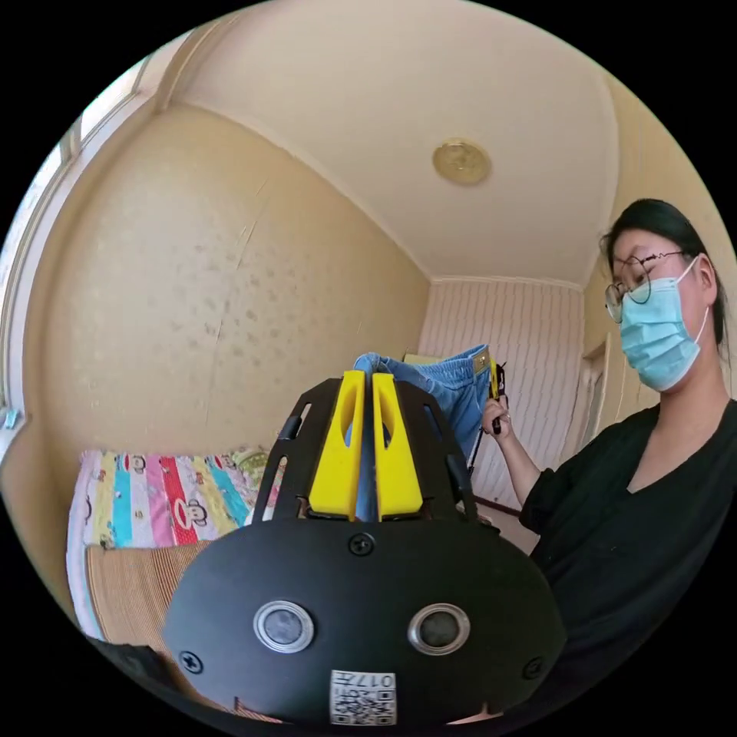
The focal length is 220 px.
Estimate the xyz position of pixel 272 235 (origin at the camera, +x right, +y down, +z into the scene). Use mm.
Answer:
(-654, -924, 1150)

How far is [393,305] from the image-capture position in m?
2.259

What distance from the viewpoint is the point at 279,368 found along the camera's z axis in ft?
4.644

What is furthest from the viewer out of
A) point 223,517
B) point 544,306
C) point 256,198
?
point 544,306

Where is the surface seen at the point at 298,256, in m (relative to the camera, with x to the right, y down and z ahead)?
(-0.524, -0.847, 1.333)

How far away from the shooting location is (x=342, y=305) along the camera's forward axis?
1.746 m

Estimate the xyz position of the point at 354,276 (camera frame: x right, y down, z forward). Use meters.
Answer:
(-0.160, -0.870, 1.769)

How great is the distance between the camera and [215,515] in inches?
26.64

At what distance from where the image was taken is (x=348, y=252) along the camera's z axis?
1.665 m

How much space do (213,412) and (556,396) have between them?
297.1cm

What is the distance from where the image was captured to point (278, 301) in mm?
1313

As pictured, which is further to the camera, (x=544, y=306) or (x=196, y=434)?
(x=544, y=306)

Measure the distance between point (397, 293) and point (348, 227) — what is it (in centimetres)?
91.5

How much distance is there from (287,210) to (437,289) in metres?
2.135

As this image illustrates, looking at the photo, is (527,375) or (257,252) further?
(527,375)

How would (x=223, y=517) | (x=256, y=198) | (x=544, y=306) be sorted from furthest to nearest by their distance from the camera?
(x=544, y=306) > (x=256, y=198) > (x=223, y=517)

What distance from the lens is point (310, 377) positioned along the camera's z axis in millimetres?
1632

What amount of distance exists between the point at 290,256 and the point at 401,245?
1399 millimetres

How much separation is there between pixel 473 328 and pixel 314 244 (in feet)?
6.407

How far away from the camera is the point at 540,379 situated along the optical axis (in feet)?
6.188

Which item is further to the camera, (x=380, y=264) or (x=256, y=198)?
(x=380, y=264)

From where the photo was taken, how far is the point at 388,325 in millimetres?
2260

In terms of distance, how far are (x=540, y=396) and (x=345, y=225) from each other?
251.2 centimetres
